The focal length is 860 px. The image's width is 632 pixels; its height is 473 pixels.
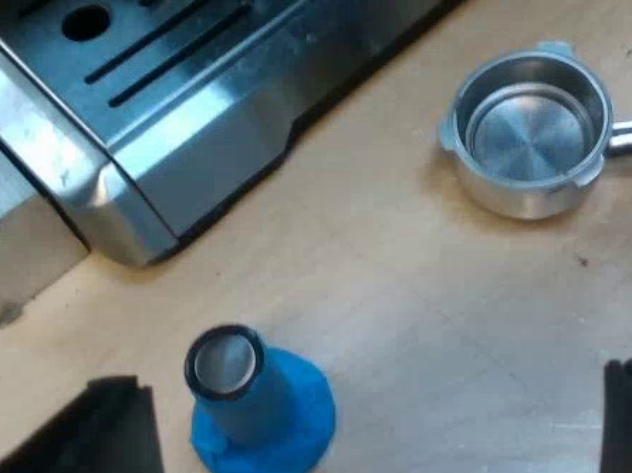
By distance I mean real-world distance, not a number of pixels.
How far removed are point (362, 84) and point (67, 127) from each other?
0.13 m

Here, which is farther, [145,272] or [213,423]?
[145,272]

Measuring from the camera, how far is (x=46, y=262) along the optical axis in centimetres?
34.0

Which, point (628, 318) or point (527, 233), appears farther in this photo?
point (527, 233)

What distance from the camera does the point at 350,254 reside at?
0.34m

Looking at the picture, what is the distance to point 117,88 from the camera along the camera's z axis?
32.2 centimetres

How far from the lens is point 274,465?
29.1 cm

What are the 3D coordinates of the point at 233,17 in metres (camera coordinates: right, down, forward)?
(-0.031, -0.084, 0.332)

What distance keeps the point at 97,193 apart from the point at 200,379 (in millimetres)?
91

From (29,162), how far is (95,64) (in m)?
0.04

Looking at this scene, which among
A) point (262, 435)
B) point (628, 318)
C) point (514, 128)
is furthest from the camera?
point (514, 128)

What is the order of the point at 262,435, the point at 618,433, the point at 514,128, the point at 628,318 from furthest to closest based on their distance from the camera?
the point at 514,128, the point at 628,318, the point at 262,435, the point at 618,433

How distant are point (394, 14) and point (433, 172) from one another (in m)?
0.07

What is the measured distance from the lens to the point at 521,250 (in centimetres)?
33.2

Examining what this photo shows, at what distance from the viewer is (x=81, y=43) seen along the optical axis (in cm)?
33.4

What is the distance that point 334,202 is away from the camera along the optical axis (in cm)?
35.4

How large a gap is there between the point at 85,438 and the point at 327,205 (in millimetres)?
261

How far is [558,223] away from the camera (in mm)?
336

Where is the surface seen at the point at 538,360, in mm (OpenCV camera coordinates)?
(81, 45, 311)

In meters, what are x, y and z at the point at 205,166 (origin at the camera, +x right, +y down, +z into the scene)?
(-0.041, -0.026, 0.325)

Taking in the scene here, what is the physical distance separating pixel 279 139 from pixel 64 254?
0.313 feet

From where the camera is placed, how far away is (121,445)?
3.99 inches

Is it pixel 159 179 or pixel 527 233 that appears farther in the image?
pixel 527 233
